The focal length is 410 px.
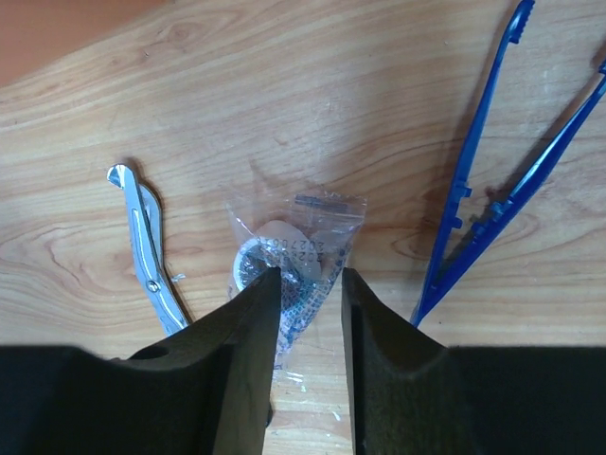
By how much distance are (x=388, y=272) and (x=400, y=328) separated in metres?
0.058

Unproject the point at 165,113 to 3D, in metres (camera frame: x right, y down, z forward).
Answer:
(-0.049, -0.041, 0.148)

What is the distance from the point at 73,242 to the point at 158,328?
0.057m

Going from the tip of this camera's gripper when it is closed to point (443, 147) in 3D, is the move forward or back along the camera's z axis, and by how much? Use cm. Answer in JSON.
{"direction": "back", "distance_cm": 2.9}

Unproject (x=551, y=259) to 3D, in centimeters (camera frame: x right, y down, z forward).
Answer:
(7.9, 1.0, 12.4)

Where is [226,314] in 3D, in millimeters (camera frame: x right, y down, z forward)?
(-18, 21, 101)

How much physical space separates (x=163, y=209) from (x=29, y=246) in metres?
0.090

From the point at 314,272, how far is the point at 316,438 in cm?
10.5

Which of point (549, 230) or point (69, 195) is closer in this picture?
point (549, 230)

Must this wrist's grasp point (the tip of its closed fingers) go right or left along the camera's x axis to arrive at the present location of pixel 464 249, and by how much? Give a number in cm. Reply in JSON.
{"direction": "right", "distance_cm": 4.9}

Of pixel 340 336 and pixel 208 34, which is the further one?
pixel 340 336

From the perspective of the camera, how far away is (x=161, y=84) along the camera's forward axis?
143 millimetres

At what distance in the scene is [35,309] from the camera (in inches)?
9.13

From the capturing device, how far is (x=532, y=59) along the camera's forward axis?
10.3 centimetres

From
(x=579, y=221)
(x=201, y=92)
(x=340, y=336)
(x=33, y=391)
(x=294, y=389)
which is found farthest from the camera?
(x=294, y=389)

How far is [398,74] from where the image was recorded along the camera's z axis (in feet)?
0.380

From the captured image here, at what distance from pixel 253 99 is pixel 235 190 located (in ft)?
0.114

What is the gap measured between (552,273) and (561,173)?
0.034 m

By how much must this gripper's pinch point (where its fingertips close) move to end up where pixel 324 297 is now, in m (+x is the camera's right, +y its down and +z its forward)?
(0.005, 0.007, 0.002)

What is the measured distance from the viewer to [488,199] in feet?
0.400

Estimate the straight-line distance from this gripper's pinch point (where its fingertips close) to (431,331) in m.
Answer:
0.050

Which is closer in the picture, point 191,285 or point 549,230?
point 549,230

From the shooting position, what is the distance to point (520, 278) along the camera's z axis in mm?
131

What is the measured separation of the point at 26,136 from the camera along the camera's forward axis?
0.576 ft

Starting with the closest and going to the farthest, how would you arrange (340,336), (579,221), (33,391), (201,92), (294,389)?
(33,391) < (579,221) < (201,92) < (340,336) < (294,389)

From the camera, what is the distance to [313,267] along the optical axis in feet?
0.476

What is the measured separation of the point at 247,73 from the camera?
0.430 ft
